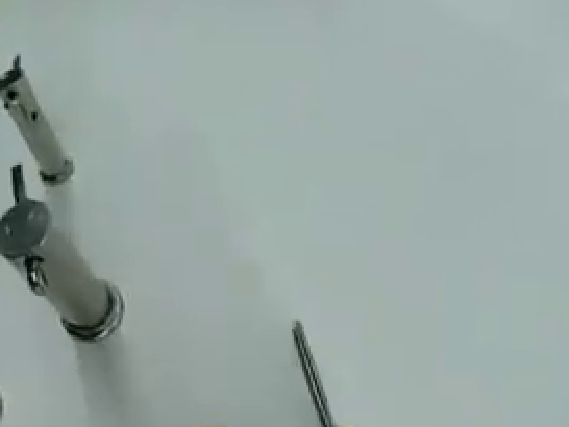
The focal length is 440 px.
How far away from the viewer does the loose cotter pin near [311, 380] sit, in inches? 5.9 inches
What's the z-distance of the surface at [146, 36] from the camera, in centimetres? 26.6 centimetres
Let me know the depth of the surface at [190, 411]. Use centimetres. 14.3 centimetres
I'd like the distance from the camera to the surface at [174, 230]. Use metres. 0.184 metres
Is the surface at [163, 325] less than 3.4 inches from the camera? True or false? false
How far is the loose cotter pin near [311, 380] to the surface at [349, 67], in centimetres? 17.9 centimetres
